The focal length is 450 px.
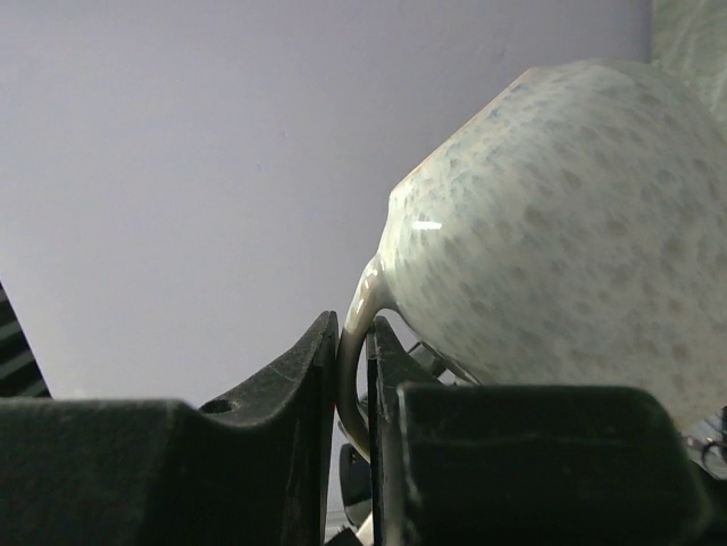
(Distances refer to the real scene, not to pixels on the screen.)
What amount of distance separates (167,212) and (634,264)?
0.580 metres

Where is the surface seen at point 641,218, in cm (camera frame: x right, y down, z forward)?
(6.1, -1.2, 10.0)

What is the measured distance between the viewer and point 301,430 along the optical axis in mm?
76

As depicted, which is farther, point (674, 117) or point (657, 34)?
point (657, 34)

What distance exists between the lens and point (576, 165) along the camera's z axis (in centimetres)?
10.2

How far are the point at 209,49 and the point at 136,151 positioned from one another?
0.512 feet

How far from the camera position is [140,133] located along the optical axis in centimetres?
54.4

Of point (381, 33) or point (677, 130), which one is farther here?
point (381, 33)

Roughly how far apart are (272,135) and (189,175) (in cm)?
11.9

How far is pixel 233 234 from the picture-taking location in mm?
581

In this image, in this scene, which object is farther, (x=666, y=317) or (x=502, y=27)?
(x=502, y=27)

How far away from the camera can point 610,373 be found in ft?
0.352

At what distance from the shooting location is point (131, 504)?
3.0 centimetres

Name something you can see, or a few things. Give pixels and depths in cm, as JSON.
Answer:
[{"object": "speckled mug", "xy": [534, 228], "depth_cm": 10.2}]

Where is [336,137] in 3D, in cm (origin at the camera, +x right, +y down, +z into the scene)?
(-4.2, -15.9, 53.6)

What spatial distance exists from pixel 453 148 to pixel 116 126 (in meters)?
0.556

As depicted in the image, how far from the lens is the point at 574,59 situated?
0.500m

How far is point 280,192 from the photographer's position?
0.560 m
